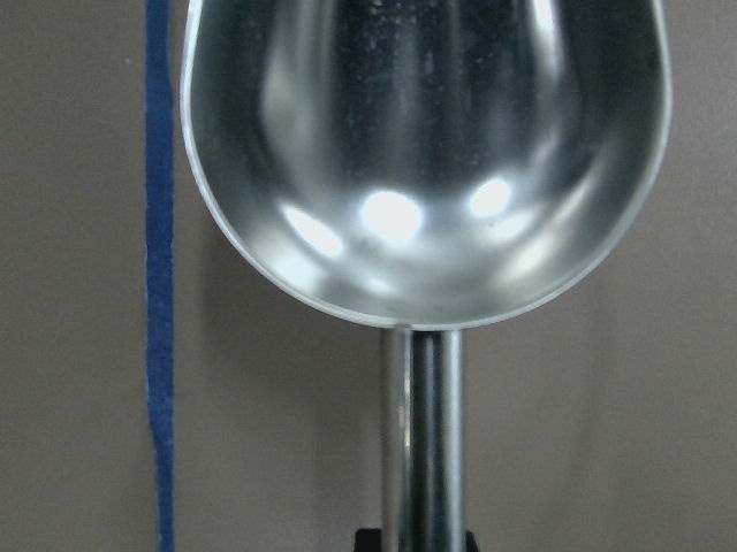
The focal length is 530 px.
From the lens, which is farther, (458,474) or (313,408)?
(313,408)

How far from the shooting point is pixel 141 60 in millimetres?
184

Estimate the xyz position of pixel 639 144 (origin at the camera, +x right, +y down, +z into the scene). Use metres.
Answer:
(0.061, -0.030, 0.121)

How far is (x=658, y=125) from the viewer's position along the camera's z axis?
0.394 feet

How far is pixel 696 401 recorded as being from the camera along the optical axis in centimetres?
22.6

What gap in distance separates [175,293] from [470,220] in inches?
4.55

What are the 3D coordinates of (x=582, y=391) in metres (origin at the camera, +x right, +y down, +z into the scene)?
(0.087, 0.048, 0.219)

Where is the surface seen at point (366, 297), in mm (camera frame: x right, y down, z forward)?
(-1, 5, 119)

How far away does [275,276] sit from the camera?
11.4 centimetres

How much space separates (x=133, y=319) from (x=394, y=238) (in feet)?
0.374

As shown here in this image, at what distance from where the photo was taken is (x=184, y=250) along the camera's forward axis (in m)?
0.192

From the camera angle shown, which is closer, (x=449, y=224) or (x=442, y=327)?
(x=442, y=327)

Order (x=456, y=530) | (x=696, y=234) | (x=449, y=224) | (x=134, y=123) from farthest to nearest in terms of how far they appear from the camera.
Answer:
(x=696, y=234) → (x=134, y=123) → (x=449, y=224) → (x=456, y=530)

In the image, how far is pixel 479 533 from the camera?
22.0 cm

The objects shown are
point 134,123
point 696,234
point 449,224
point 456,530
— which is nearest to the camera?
point 456,530

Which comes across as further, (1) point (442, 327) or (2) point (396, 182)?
(2) point (396, 182)

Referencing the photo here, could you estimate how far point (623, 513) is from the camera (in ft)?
0.747

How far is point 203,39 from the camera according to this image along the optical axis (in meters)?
0.120

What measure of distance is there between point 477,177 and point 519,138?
14mm

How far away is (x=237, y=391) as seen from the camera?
0.658 feet

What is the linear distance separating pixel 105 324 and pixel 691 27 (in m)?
0.250

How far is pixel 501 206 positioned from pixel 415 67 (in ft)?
0.135

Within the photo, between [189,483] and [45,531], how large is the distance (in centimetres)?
5.5
